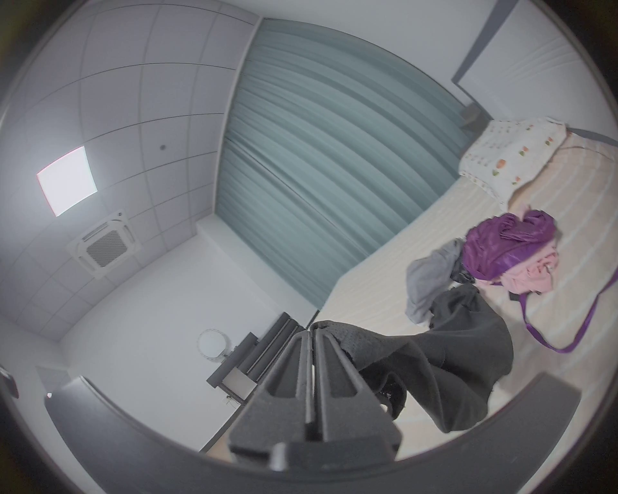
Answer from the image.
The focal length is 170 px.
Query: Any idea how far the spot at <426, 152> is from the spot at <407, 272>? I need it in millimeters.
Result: 1178mm
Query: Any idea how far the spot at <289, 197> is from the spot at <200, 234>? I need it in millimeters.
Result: 2215mm
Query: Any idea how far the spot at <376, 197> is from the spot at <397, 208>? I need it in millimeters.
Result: 231mm
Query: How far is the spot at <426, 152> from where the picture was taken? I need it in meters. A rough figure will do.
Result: 1.07m
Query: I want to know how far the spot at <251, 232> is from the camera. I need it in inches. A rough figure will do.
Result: 110in
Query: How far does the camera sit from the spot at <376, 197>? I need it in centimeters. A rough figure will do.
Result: 150cm
